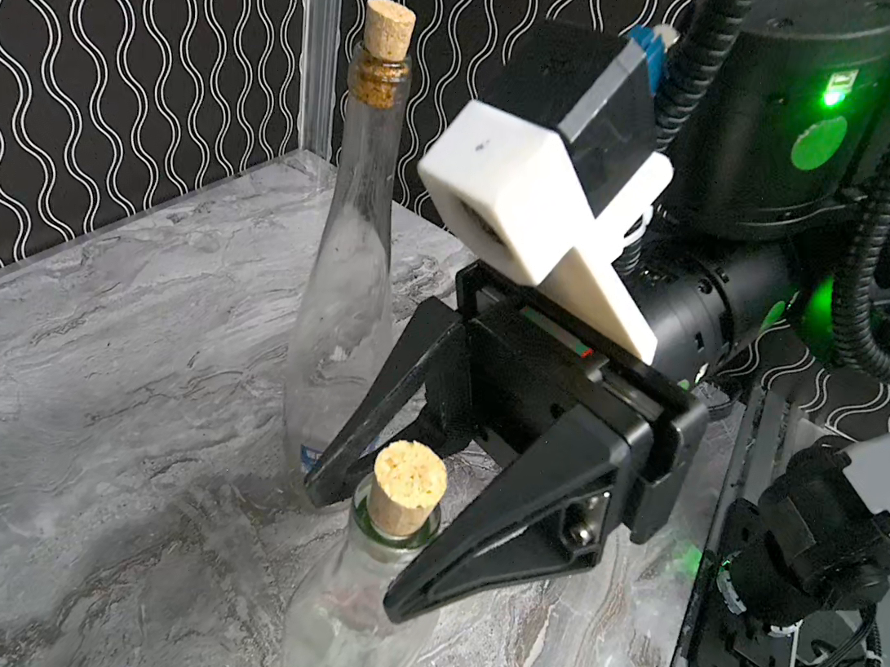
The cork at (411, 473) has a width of 0.8 inches.
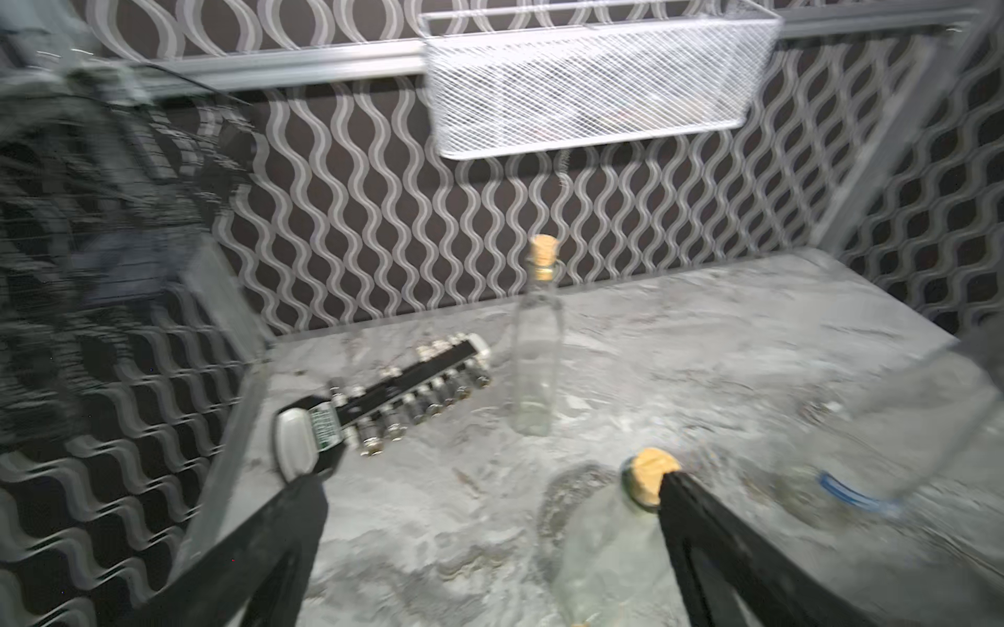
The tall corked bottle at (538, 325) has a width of 2.0 inches.
